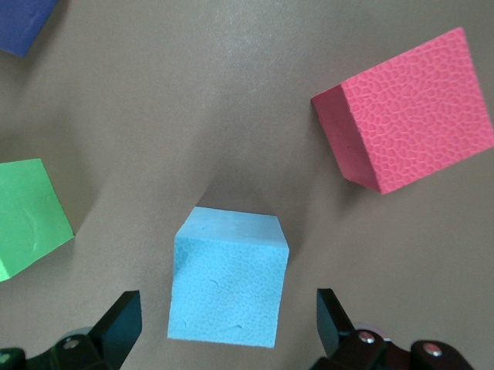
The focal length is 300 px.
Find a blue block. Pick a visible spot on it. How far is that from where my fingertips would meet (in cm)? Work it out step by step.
Where the fingertips would meet: at (229, 294), depth ≈ 16.4 cm
Blue block: at (230, 261), depth ≈ 15.1 cm
Forward = object depth − fingertip depth = 15.1 − 16.4 = -1.3 cm
Right of the fingertips ≈ 0.2 cm
Down from the fingertips ≈ -2.2 cm
Distance = √(forward² + right² + down²) = √((-1.3)² + 0.2² + (-2.2)²) = 2.6 cm
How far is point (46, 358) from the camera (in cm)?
10.1
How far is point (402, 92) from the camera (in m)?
0.14
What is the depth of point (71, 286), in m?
0.22
